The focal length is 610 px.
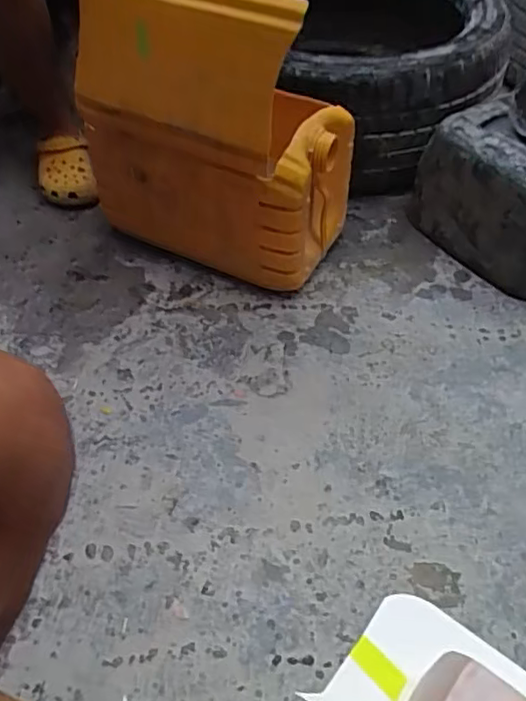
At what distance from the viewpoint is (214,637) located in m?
0.671

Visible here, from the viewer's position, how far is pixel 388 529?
2.462ft

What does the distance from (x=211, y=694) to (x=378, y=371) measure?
483mm

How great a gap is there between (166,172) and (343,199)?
0.297 metres

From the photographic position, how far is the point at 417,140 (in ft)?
3.645

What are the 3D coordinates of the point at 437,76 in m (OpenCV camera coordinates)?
(0.308, -0.483, 1.062)

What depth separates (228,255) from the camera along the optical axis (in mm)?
973

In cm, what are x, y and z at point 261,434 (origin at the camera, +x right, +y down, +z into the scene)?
(-0.2, 11.5, 83.8)

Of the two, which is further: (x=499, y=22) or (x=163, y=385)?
(x=499, y=22)

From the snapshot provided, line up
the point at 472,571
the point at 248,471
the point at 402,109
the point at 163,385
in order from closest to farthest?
the point at 472,571 → the point at 248,471 → the point at 163,385 → the point at 402,109

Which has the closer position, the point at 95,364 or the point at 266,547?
the point at 266,547

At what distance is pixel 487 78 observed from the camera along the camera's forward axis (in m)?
1.096

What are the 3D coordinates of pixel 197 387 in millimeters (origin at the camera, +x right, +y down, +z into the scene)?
(-96, 54, 893)

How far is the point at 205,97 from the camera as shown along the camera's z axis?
0.819 m

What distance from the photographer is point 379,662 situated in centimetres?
42.5

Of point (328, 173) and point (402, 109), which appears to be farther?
point (402, 109)

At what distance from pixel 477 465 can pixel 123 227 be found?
710mm

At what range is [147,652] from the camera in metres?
0.659

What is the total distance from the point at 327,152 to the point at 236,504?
0.515 metres

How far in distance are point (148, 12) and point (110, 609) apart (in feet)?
2.377

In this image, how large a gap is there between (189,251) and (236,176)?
0.213 meters

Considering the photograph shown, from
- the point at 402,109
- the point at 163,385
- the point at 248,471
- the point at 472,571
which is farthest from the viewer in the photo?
the point at 402,109

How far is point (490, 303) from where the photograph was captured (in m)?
1.001
